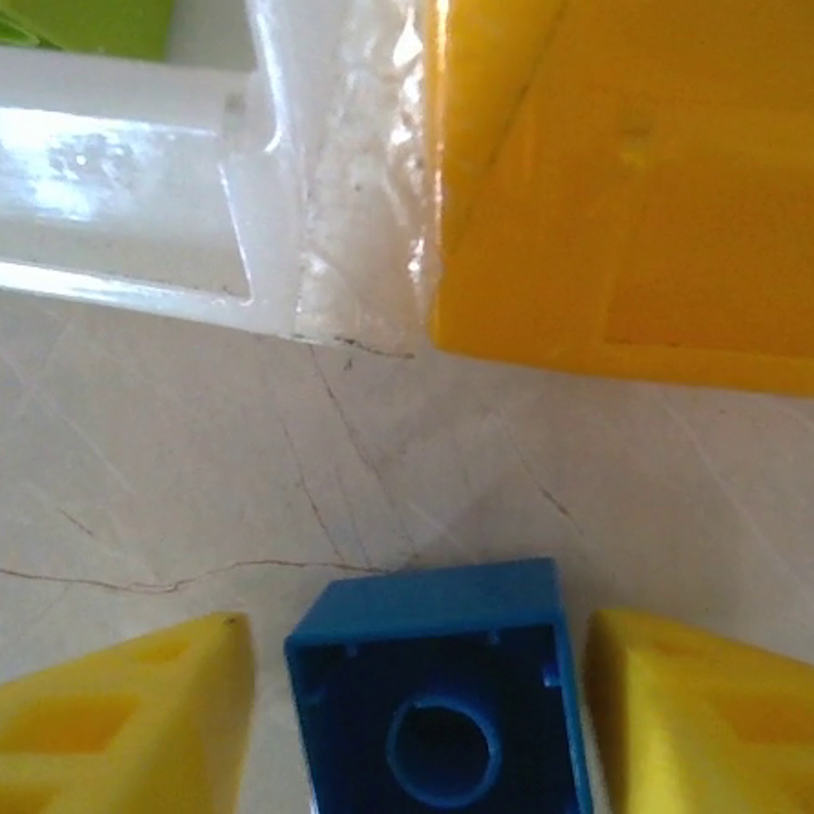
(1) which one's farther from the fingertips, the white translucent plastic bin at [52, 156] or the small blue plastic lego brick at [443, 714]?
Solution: white translucent plastic bin
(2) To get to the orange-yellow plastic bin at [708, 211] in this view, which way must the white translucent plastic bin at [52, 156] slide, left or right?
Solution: right
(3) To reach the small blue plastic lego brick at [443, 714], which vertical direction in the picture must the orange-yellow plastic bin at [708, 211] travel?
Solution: down
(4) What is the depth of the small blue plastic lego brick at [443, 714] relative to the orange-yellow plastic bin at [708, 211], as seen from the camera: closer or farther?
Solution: farther
